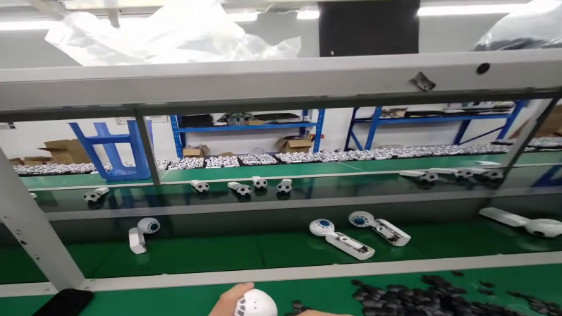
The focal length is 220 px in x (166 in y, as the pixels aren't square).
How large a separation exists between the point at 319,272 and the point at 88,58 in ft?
2.142

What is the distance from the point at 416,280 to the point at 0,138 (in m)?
4.714

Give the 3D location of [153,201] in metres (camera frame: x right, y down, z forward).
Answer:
(-0.769, 0.331, 1.174)

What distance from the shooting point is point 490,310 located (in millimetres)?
416

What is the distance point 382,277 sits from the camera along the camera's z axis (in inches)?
18.56

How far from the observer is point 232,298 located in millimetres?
228

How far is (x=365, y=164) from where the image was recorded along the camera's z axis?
2.651 meters

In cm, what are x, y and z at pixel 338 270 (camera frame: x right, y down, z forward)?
(13.3, 33.6, 48.4)

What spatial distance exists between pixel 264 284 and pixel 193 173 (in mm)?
1981

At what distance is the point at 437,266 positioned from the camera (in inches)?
21.11

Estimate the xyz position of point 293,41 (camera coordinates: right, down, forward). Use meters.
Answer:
(0.013, -0.267, 0.479)

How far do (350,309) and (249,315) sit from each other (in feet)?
0.817

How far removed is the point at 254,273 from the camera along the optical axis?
44.1cm

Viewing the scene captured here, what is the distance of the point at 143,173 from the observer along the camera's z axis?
1.115 m

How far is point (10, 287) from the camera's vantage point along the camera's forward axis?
289 millimetres

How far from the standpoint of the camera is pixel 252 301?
22.9 centimetres
